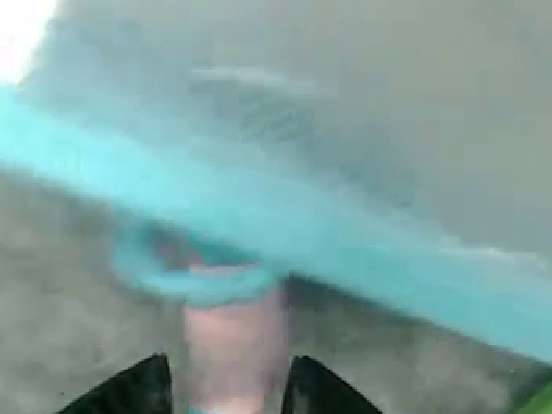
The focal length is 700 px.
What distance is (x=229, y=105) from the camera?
10.7cm

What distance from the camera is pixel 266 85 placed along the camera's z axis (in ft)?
0.348

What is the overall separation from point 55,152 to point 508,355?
0.090 metres

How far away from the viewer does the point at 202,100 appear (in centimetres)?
10.7

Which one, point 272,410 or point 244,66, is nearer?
point 244,66

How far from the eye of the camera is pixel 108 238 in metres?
0.118

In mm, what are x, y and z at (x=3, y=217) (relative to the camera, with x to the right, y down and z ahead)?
(-45, 2, 115)

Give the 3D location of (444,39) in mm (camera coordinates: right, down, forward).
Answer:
(24, -23, 104)

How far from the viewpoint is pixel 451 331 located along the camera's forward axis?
0.424 feet

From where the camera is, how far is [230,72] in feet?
0.344

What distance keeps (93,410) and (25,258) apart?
2.9cm

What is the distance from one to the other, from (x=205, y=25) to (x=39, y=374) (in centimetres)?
7.4

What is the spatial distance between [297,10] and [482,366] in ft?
0.244

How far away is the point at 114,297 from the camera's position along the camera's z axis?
0.404 feet

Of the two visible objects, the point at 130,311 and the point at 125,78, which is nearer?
the point at 125,78

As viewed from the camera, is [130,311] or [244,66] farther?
[130,311]

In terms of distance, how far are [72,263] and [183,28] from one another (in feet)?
0.147

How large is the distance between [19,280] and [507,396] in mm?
94

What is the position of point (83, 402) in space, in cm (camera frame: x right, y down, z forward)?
(-3.1, 3.1, 11.0)

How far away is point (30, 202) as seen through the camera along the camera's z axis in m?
0.114

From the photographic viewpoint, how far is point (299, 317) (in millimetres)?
126
